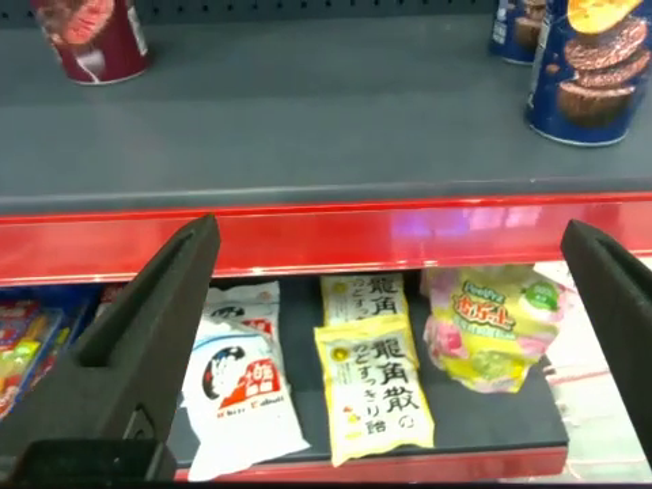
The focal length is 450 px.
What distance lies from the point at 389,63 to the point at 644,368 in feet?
1.10

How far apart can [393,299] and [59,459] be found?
0.61 meters

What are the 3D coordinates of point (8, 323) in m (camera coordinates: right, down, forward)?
(-0.441, 0.111, 0.657)

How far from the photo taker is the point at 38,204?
0.817 ft

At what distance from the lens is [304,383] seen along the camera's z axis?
593 millimetres

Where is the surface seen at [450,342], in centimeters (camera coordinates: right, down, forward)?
(15.9, 12.6, 56.0)

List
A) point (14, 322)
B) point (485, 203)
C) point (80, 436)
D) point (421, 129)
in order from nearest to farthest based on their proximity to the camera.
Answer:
1. point (80, 436)
2. point (485, 203)
3. point (421, 129)
4. point (14, 322)

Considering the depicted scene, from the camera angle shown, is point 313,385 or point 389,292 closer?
point 313,385

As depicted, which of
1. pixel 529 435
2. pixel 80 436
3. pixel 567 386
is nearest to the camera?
pixel 80 436

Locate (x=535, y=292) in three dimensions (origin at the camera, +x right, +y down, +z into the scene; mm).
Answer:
(234, 54, 481)

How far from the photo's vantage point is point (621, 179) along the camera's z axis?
23.5cm

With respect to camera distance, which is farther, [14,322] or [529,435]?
[14,322]

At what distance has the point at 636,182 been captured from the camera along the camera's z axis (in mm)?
235

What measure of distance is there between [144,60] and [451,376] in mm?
504

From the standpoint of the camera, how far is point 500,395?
0.57m

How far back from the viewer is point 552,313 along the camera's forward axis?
46.5 centimetres

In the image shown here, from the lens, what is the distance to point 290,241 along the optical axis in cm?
24.2

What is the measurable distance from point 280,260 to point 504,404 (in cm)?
45.3

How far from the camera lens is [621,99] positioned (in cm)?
24.2

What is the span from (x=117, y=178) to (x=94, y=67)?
0.15 m

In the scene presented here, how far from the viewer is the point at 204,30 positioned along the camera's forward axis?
17.69 inches

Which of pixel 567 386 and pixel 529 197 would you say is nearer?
pixel 529 197

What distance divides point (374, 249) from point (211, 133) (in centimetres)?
13.5
